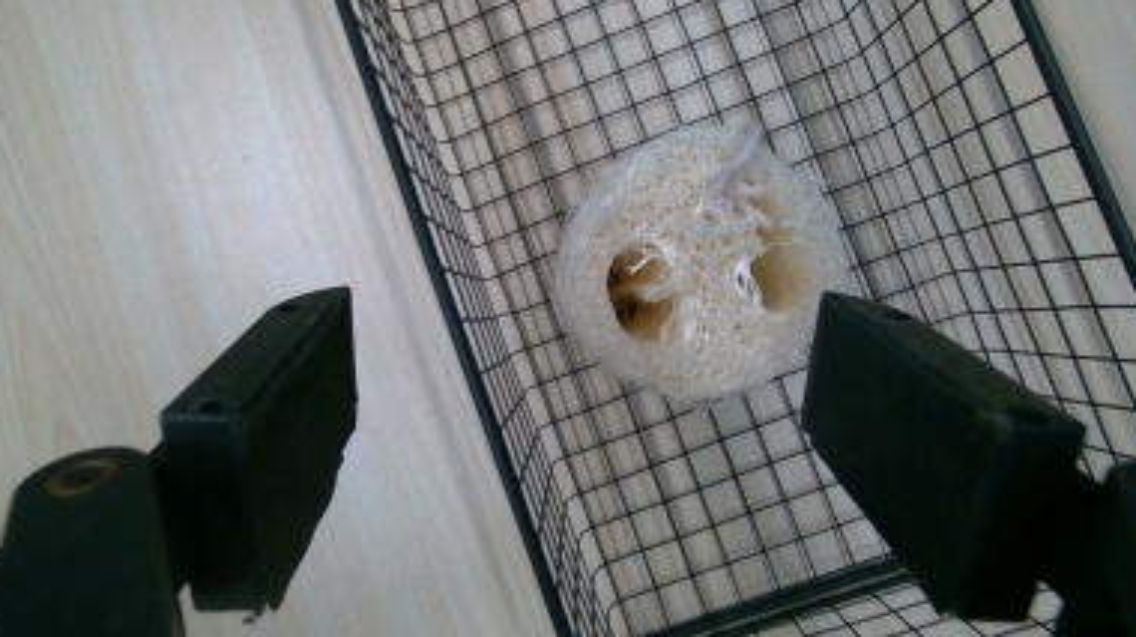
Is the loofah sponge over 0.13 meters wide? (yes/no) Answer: No
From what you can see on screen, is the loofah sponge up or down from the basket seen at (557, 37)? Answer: Down
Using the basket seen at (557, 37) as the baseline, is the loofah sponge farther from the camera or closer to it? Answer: Closer
